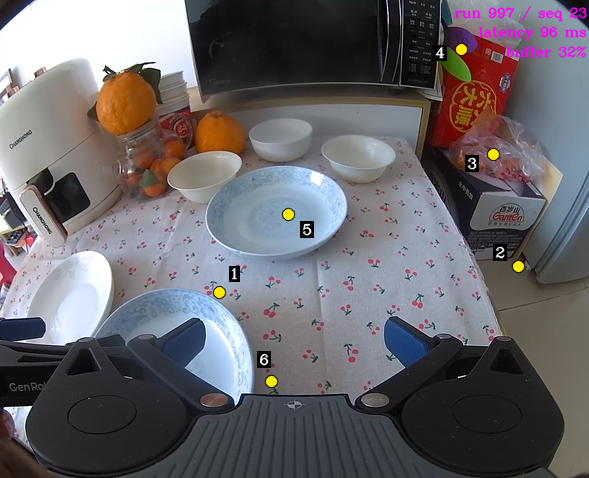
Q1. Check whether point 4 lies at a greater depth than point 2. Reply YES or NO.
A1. NO

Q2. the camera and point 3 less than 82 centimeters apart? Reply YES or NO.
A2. YES

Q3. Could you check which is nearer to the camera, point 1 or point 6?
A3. Point 6

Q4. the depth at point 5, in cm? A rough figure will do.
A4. Around 36 centimeters

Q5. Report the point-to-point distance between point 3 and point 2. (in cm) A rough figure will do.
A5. Around 40 centimeters

